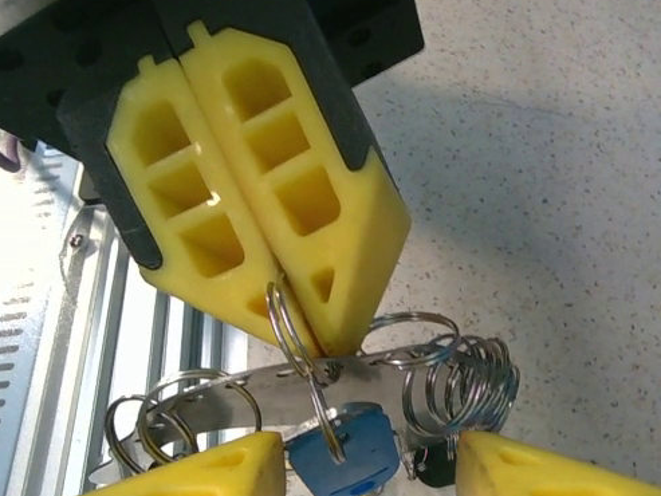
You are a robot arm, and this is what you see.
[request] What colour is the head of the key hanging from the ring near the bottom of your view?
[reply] Blue
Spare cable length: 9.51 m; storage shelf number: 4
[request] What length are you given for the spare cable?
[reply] 9.51 m
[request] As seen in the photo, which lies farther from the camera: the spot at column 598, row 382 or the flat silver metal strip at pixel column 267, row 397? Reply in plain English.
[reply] The spot at column 598, row 382.
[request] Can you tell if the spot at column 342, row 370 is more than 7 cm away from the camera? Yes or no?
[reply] yes
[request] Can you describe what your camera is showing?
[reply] A yellow and black gripper is closed at a metal ring with a blue-headed key, beside a curved metal strip strung with many more rings, over a pale speckled surface.
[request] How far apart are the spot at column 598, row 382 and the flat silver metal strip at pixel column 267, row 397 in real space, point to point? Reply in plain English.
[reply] I'd say 22.1 cm.
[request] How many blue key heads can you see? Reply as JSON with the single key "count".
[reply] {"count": 1}
